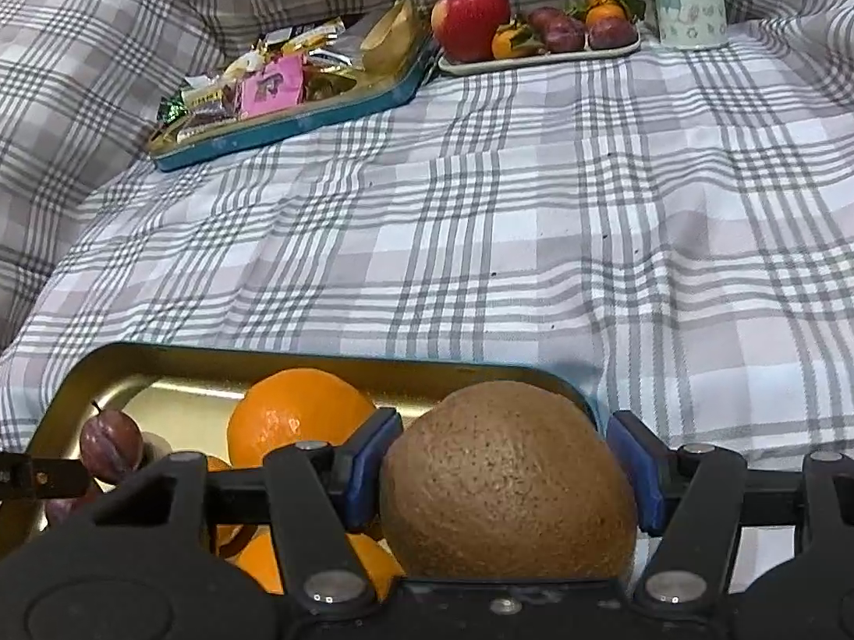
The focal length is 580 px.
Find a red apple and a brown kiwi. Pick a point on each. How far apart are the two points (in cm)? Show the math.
Red apple: pixel (470, 21), depth ≈ 49.4 cm
Brown kiwi: pixel (508, 481), depth ≈ 9.5 cm
Gap in the image plane ≈ 27.1 cm
Depth gap = 49.4 - 9.5 = 39.9 cm
Straight-line distance = sqrt(gap in the image plane^2 + depth gap^2) = sqrt(27.1^2 + 39.9^2) = 48.2 cm
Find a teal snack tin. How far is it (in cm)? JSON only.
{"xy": [293, 122], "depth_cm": 48.3}
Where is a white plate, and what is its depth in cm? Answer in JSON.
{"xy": [543, 60], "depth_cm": 48.5}
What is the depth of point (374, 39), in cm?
49.5
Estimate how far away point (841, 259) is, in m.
0.258
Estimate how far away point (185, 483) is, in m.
0.075
